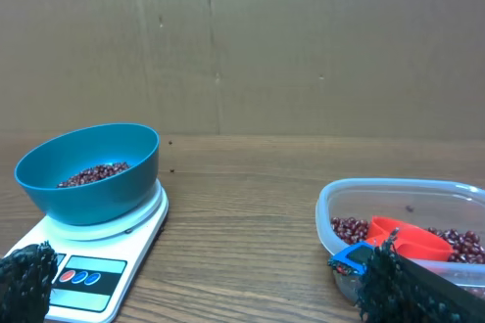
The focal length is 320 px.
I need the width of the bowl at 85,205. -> 13.7 cm
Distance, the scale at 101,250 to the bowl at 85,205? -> 5.6 cm
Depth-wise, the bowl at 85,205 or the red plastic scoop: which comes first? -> the red plastic scoop
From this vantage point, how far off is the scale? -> 34.0 cm
